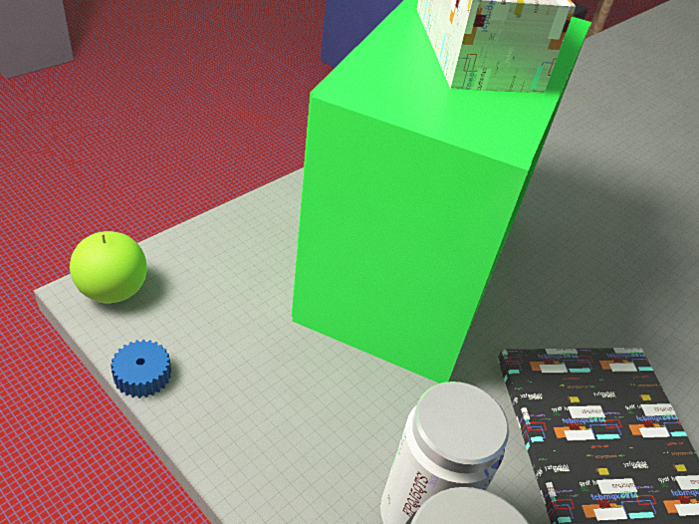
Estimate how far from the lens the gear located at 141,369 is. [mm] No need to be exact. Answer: 545
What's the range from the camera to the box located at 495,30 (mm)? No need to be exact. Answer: 463
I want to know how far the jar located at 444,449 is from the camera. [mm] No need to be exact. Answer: 394
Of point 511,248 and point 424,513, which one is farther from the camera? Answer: point 511,248
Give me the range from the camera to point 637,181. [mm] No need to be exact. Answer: 861
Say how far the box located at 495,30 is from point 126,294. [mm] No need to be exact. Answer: 378
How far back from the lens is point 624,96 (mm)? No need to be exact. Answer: 1023
